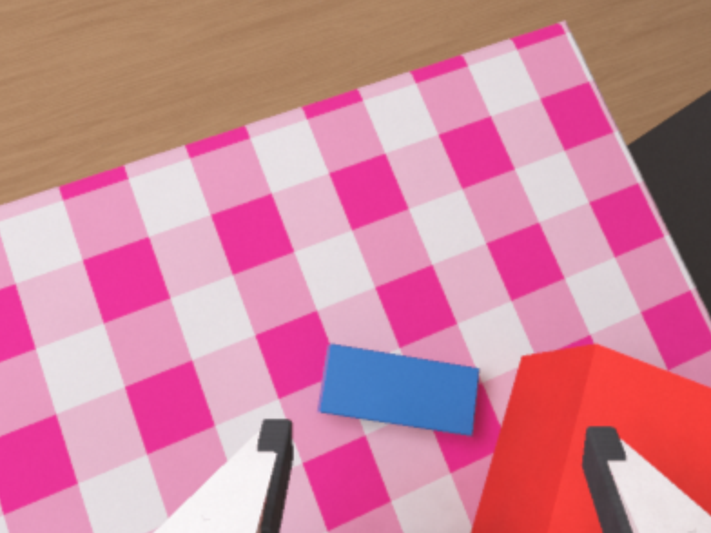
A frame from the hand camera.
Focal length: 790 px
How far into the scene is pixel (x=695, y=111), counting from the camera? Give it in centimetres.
76.7

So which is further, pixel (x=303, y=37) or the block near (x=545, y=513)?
pixel (x=303, y=37)

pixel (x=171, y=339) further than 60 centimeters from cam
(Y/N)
N

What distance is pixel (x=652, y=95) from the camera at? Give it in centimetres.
113.2

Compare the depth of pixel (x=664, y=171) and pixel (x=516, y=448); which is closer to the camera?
pixel (x=516, y=448)

